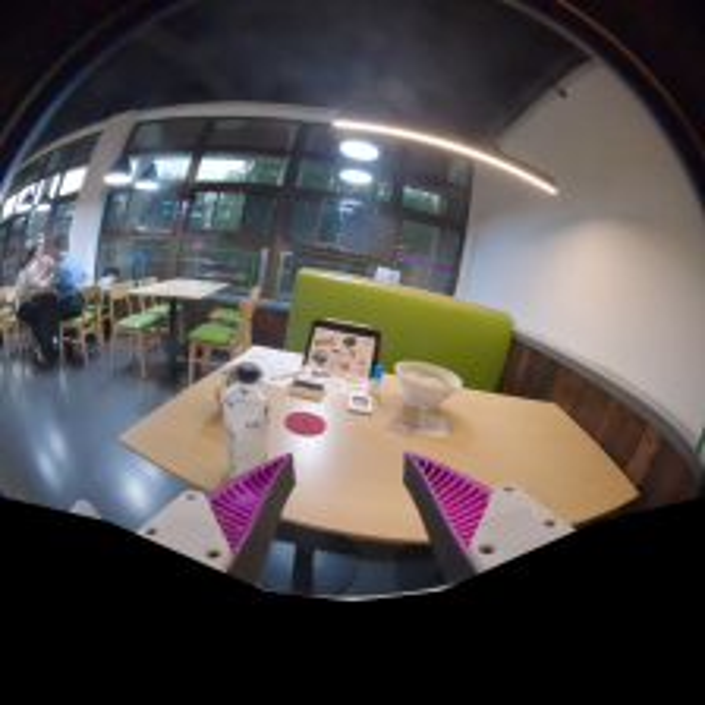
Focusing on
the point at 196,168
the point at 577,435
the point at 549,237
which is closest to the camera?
the point at 577,435

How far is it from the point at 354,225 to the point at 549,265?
7.318 feet

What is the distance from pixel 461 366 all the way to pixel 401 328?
1.348ft

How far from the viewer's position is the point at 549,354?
109.3cm

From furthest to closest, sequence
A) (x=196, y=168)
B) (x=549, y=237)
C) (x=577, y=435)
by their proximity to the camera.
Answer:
(x=196, y=168) > (x=549, y=237) > (x=577, y=435)

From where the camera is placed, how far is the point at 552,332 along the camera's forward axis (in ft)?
3.76

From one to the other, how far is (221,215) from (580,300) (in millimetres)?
3512

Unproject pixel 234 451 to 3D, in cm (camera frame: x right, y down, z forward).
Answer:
(-17.2, 14.4, 34.9)

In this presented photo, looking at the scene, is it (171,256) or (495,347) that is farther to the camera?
(171,256)

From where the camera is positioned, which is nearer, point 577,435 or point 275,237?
point 577,435

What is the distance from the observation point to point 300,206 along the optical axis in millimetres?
2793

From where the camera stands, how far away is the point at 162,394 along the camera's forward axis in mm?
1712

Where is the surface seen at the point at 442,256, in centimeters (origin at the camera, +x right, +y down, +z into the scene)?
(104.0, -111.8, 300.8)

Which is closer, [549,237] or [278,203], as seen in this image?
[549,237]

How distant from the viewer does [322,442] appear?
0.55 meters

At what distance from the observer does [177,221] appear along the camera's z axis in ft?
8.77

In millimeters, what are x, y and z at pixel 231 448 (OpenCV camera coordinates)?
(-177, 140, 350)

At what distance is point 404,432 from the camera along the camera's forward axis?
2.082ft

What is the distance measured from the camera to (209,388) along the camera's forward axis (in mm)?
641

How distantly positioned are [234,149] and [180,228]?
47.64 inches

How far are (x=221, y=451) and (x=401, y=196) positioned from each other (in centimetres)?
316.4

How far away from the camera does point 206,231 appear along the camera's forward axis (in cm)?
278.7

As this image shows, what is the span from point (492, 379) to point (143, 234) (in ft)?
14.10
